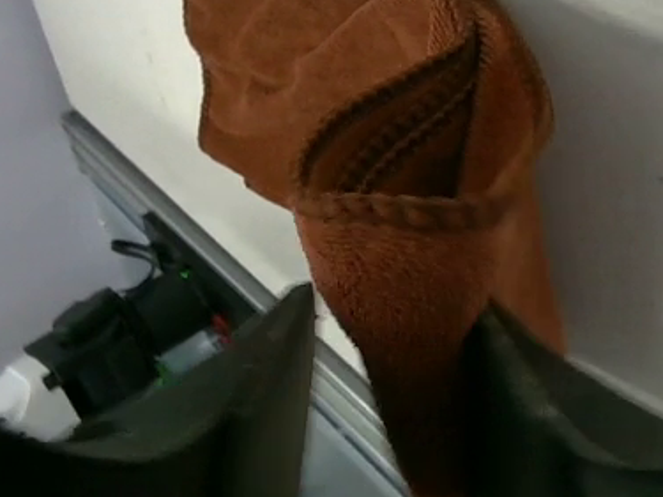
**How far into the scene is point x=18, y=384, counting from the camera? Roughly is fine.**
0.53 m

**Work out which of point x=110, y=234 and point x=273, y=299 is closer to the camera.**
point x=273, y=299

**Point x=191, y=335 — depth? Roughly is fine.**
0.63 m

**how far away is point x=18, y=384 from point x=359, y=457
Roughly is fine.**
0.25 m

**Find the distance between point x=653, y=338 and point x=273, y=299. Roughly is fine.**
0.34 m

